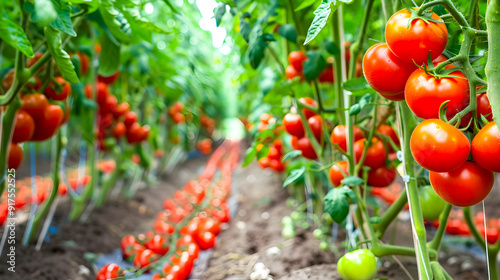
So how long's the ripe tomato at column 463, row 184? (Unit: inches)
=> Approx. 2.6 in.
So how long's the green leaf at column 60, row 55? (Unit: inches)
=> Approx. 3.5 in.
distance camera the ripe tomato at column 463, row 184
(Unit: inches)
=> Approx. 20.7 in.
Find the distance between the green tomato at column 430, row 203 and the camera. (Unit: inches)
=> Approx. 28.6 in.
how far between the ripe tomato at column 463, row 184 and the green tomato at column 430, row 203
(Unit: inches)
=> Approx. 8.2 in.
